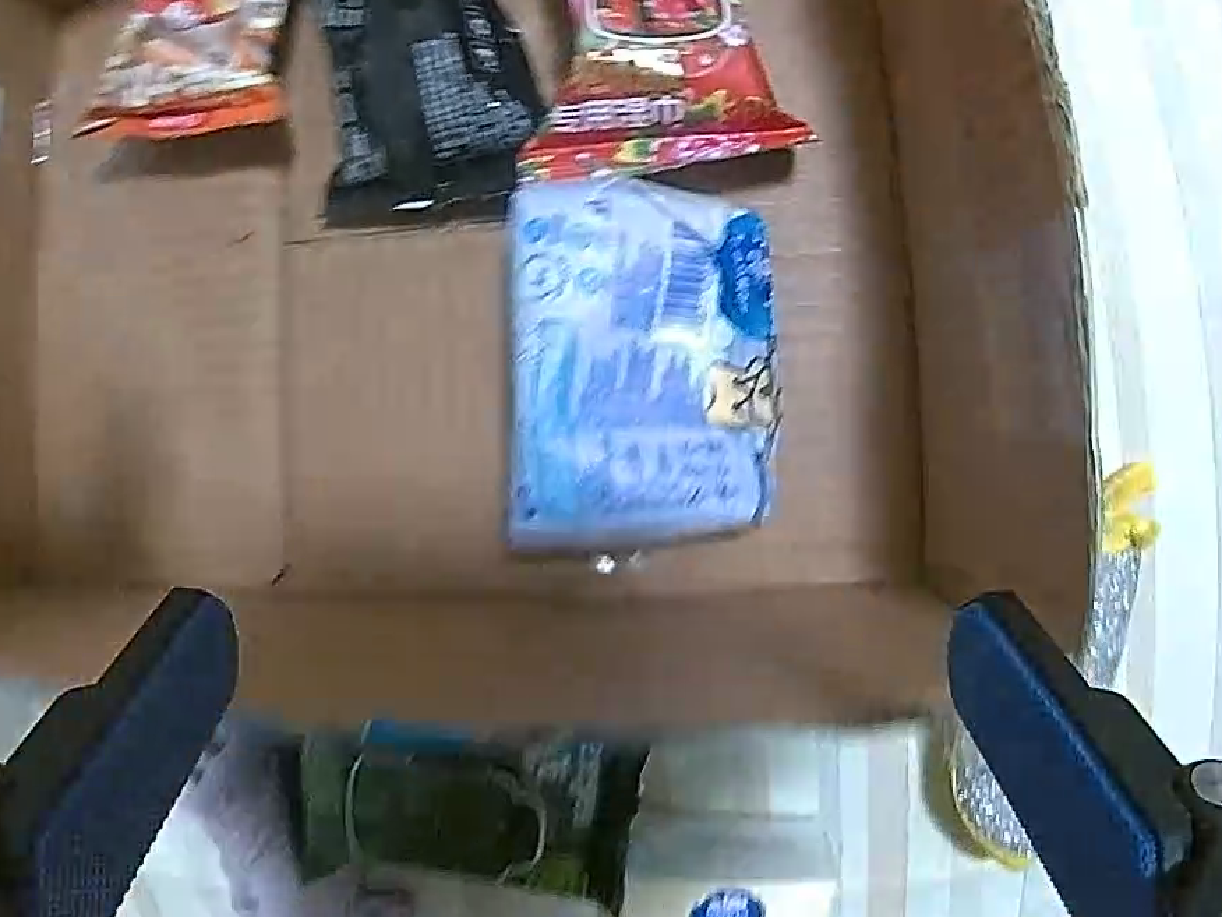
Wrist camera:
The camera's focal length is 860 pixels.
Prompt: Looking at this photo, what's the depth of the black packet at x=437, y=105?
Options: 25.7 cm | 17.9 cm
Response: 25.7 cm

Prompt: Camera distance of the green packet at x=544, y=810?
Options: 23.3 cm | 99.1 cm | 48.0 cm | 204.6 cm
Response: 23.3 cm

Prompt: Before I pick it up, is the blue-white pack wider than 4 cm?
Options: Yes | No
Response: Yes

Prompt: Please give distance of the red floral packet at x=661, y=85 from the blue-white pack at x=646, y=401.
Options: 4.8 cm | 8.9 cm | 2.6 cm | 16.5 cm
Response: 8.9 cm

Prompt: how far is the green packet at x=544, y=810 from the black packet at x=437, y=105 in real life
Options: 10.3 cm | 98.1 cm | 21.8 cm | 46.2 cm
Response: 21.8 cm

